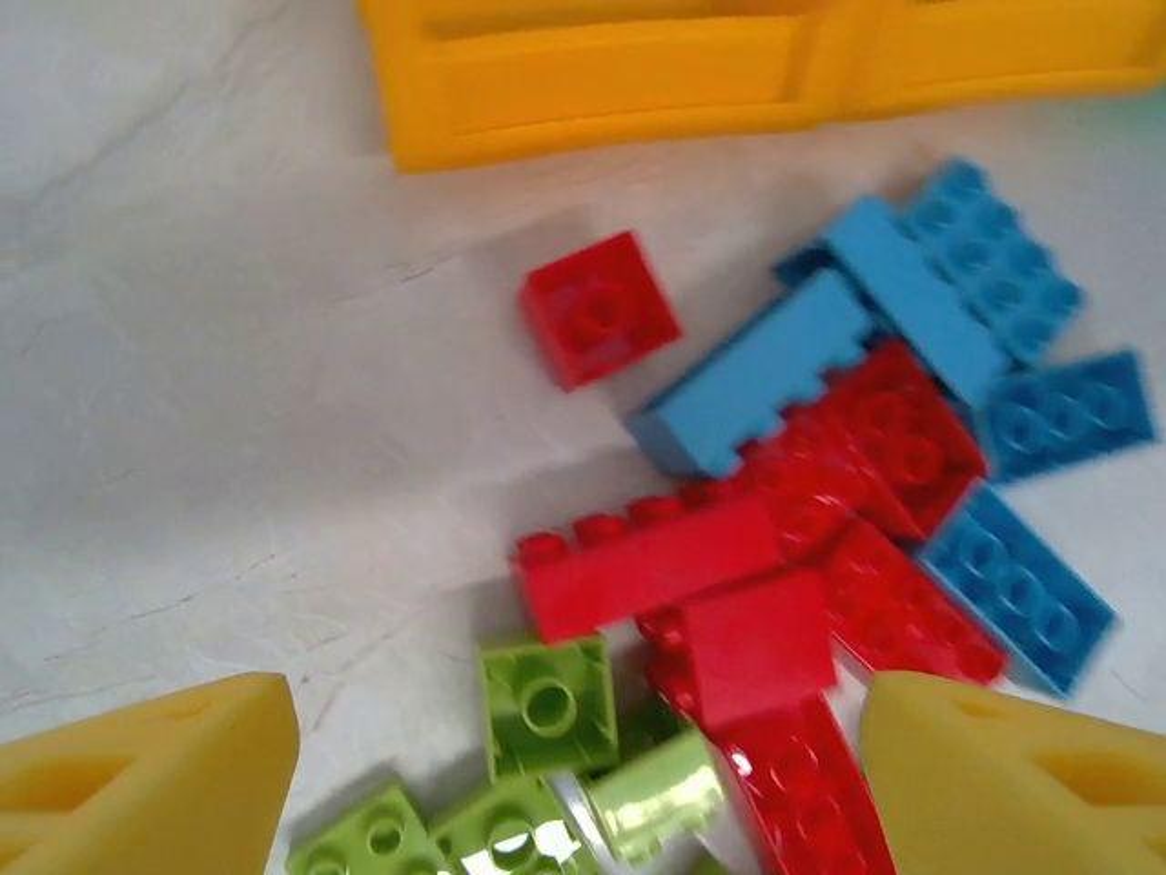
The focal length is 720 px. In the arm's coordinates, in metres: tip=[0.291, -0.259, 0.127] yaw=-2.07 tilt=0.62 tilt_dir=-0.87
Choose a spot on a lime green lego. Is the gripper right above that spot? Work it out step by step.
Lime green lego: pixel (549, 693)
Going straight down, the gripper lands at: (479, 617)
Offset right in the image ≈ 0.015 m
Offset up in the image ≈ -0.017 m
Image right, in the arm's axes = (cos(yaw), sin(yaw)) = (cos(-2.07), sin(-2.07)) = (-0.479, -0.878)
Image up, in the arm's axes = (-sin(yaw), cos(yaw)) = (0.878, -0.479)
Move = offset right × image right + offset up × image up = 0.015 × (-0.479, -0.878) + (-0.017) × (0.878, -0.479) = (-0.022, -0.005) m
Goal = tip + move = (0.291, -0.259) + (-0.022, -0.005) = (0.269, -0.264) m
Distance to move = √((-0.022)² + (-0.005)²) = 0.023 m
Lined up (within 0.02 m)? 0.023 ≥ 0.02, so no
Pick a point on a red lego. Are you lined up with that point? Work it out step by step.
Red lego: pixel (596, 310)
Going straight down, the gripper lands at: (479, 617)
Offset right in the image ≈ 0.027 m
Offset up in the image ≈ 0.080 m
Image right, in the arm's axes = (cos(yaw), sin(yaw)) = (cos(-2.07), sin(-2.07)) = (-0.479, -0.878)
Image up, in the arm's axes = (-sin(yaw), cos(yaw)) = (0.878, -0.479)
Move = offset right × image right + offset up × image up = 0.027 × (-0.479, -0.878) + 0.080 × (0.878, -0.479) = (0.057, -0.062) m
Goal = tip + move = (0.291, -0.259) + (0.057, -0.062) = (0.348, -0.321) m
Distance to move = √(0.057² + (-0.062)²) = 0.084 m
Lined up (within 0.02 m)? 0.084 ≥ 0.02, so no
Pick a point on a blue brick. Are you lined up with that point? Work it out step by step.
Blue brick: pixel (986, 556)
Going straight down, the gripper lands at: (479, 617)
Offset right in the image ≈ 0.145 m
Offset up in the image ≈ 0.014 m
Image right, in the arm's axes = (cos(yaw), sin(yaw)) = (cos(-2.07), sin(-2.07)) = (-0.479, -0.878)
Image up, in the arm's axes = (-sin(yaw), cos(yaw)) = (0.878, -0.479)
Move = offset right × image right + offset up × image up = 0.145 × (-0.479, -0.878) + 0.014 × (0.878, -0.479) = (-0.057, -0.134) m
Goal = tip + move = (0.291, -0.259) + (-0.057, -0.134) = (0.234, -0.393) m
Distance to move = √((-0.057)² + (-0.134)²) = 0.146 m
Lined up (within 0.02 m)? 0.146 ≥ 0.02, so no
